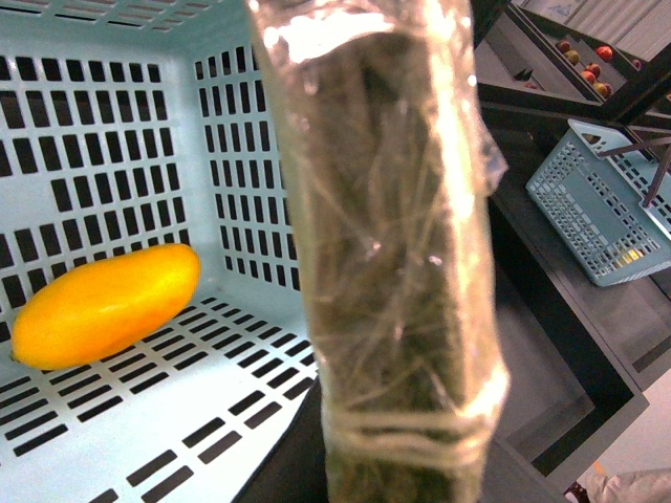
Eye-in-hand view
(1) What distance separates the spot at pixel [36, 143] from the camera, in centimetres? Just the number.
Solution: 26.4
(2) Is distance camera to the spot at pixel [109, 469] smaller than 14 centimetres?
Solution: Yes
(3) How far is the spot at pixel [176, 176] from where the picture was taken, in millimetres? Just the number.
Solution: 332
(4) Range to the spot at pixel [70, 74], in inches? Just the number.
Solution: 10.6
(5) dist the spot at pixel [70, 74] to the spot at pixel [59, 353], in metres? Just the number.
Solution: 0.178
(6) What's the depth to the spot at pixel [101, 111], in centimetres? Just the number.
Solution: 29.2
